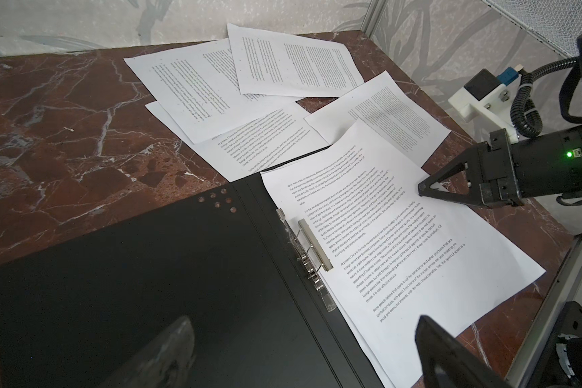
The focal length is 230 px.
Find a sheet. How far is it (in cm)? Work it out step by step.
Location: (283, 64)
Endpoints: (233, 57), (363, 81)
Size in the image = √((363 − 233)² + (81 − 57)²) = 132 px
Real size ≈ 29.3 cm
Distance from the camera = focal length × real size ÷ size in the image = 230 × 29.3 ÷ 132 = 51.1 cm
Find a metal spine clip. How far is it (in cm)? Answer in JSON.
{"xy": [312, 266], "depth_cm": 28.5}
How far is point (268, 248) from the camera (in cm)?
28.6
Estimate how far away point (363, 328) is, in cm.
26.8
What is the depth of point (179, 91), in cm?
37.5
